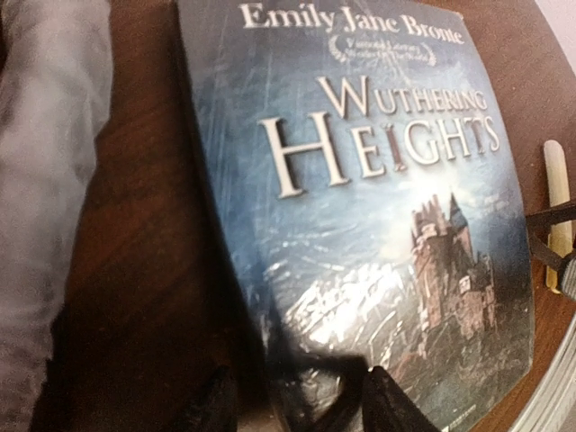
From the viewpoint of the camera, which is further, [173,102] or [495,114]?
[495,114]

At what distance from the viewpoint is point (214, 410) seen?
0.215 feet

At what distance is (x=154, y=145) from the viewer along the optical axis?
9.4 centimetres

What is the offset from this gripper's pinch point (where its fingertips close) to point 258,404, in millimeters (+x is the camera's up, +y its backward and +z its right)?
(-15, -8, -15)

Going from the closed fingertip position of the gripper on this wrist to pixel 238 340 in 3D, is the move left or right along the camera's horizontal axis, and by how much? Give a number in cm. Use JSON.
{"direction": "left", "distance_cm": 2.1}

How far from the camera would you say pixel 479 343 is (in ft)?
0.370

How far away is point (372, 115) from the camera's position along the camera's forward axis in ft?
0.317

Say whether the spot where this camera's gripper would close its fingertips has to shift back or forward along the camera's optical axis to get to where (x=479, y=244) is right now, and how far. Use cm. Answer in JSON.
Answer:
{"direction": "forward", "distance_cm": 2.1}

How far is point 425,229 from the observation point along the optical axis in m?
0.102

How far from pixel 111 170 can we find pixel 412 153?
4.18 inches

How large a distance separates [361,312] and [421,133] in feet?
0.226

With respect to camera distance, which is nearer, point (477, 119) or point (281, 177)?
point (281, 177)

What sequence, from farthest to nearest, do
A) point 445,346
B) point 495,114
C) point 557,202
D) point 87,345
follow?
point 557,202 > point 495,114 > point 445,346 > point 87,345

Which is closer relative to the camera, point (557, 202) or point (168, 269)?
point (168, 269)

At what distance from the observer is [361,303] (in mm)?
91

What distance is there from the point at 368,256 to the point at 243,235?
0.129ft

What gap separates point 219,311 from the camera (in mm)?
99

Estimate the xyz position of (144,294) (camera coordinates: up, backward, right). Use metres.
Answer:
(-0.023, -0.091, -0.051)

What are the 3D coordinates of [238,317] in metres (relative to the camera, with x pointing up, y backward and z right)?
(-0.032, -0.101, -0.020)

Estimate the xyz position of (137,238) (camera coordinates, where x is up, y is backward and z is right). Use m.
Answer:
(-0.004, -0.091, -0.053)

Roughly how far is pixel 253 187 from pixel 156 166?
1.54 inches

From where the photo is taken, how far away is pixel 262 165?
0.272ft

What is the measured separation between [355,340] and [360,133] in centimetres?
6.6

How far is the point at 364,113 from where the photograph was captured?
96mm

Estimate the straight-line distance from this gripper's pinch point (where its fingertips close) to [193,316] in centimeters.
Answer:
4.2

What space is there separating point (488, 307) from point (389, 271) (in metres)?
0.064

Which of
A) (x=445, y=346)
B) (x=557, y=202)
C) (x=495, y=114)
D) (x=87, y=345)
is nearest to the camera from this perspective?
(x=87, y=345)
